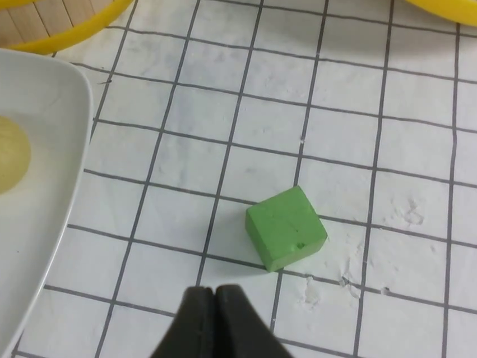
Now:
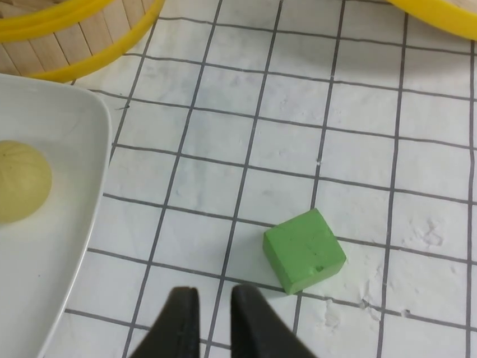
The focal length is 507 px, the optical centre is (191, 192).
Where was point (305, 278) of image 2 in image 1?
[286, 255]
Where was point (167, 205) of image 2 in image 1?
[149, 181]
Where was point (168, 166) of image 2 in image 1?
[151, 142]
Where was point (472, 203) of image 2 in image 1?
[453, 183]
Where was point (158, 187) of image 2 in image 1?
[141, 164]
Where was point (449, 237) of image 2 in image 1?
[429, 216]
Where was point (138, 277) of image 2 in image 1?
[119, 254]
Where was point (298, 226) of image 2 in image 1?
[280, 204]
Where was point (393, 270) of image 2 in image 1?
[373, 248]
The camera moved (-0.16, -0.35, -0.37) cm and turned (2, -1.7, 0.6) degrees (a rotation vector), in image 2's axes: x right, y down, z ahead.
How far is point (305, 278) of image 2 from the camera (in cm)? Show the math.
Same point in image 1: (286, 255)
Lens distortion: small
Without the rotation = (286, 255) rotated by (-2, 1.7, -0.6) degrees = (303, 272)
Shift in y = 272 − 278 = -6 px, too small to triangulate
Depth by eye ≈ 28.1 cm
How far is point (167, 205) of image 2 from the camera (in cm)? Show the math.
Same point in image 1: (149, 181)
Lens distortion: small
Without the rotation = (149, 181) rotated by (-2, 1.7, -0.6) degrees = (164, 199)
Shift in y = 199 − 205 = -6 px, too small to triangulate
Depth by eye ≈ 34.5 cm
